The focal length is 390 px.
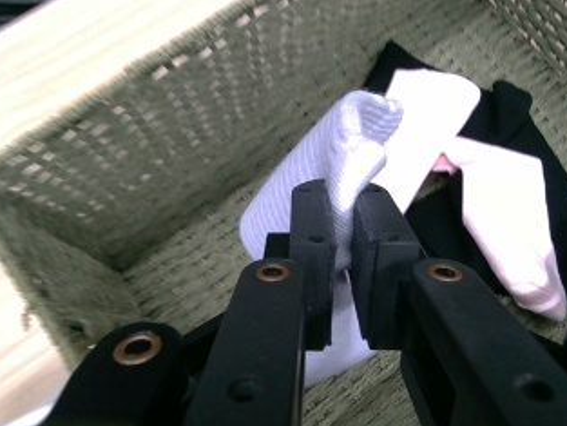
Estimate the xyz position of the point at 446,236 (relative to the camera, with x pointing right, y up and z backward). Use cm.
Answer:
(11.4, -1.6, -26.7)

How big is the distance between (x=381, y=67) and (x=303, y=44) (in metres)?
0.077

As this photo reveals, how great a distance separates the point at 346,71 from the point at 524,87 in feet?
0.482

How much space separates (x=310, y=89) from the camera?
31.4cm

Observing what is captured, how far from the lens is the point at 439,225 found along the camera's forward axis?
10.64 inches

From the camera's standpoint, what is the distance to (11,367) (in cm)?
28.2

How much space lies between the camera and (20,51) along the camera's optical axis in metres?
0.343

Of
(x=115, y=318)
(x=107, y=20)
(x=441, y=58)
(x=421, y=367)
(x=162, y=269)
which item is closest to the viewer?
(x=421, y=367)

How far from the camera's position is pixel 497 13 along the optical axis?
324 millimetres

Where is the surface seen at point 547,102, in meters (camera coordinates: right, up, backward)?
(0.216, 0.090, -0.305)

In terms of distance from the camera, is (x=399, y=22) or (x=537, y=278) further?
(x=399, y=22)

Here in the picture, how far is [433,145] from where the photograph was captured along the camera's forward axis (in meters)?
0.280

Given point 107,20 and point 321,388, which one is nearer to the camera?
point 321,388

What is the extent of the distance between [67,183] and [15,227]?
0.042 meters

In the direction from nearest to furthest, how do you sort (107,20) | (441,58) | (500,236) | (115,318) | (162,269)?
(115,318)
(500,236)
(162,269)
(441,58)
(107,20)

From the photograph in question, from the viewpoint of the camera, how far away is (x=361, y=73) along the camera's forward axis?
31.7 cm

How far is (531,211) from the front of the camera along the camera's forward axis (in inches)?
10.52

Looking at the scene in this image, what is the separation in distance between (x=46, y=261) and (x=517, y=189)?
0.970ft

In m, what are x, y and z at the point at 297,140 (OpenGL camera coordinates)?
(0.012, 0.056, -0.305)

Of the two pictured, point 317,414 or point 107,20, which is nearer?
point 317,414

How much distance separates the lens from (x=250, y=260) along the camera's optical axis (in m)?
0.286

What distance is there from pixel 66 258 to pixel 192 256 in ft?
0.283

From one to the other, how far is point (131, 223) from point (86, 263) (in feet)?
0.192
